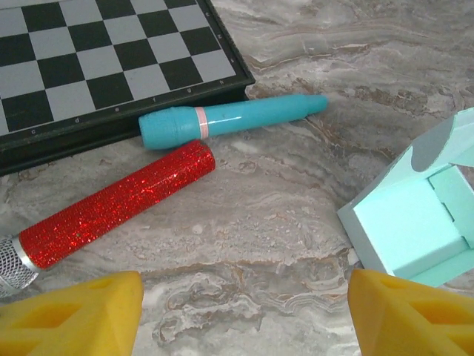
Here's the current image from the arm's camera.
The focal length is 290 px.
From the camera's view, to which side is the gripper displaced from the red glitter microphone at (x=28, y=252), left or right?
right
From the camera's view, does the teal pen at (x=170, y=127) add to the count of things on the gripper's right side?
no
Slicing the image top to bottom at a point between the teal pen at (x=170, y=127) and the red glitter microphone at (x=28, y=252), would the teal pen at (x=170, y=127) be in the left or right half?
right
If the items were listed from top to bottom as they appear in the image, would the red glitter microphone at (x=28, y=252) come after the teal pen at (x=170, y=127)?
yes
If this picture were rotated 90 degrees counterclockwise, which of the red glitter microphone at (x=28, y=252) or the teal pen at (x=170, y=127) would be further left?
the teal pen
